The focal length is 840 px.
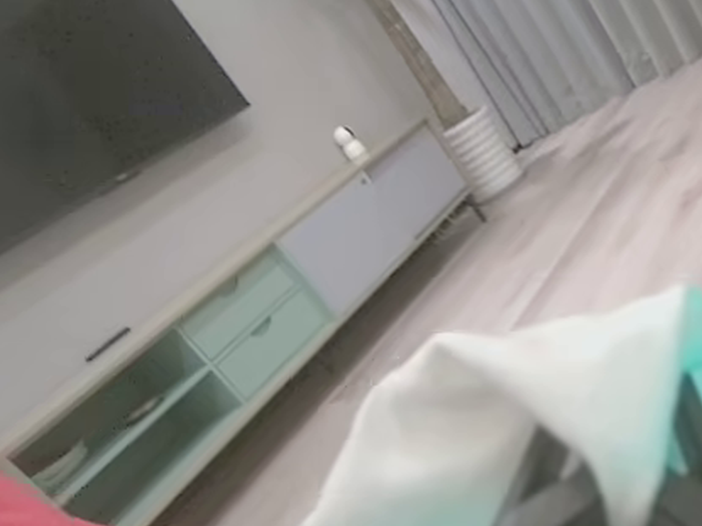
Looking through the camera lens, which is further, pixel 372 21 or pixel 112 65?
pixel 372 21

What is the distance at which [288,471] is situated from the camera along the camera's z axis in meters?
2.462

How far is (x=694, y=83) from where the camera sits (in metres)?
3.426

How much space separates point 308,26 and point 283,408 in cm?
172.3

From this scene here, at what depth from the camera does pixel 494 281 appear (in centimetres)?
276.5

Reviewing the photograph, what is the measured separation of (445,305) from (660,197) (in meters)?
0.847

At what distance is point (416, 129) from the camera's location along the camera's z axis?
3.518 m

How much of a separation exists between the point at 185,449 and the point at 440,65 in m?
2.455

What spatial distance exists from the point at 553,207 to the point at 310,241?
88.5 cm

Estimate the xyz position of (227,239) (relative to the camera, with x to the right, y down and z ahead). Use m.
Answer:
(-0.415, -0.081, 3.273)

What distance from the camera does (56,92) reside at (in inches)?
117.79

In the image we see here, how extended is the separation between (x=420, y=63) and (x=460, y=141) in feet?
1.366

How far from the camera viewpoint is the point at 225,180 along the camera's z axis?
3.351 meters

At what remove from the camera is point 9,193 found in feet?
9.147

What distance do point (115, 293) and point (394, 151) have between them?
1117 millimetres

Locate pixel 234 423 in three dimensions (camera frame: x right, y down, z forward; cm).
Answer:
(-31.9, 46.5, 259.7)

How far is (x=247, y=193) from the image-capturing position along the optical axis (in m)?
3.388

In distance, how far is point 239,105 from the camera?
340.9 centimetres

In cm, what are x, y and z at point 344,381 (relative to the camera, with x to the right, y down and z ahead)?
(-1.8, 39.0, 287.0)
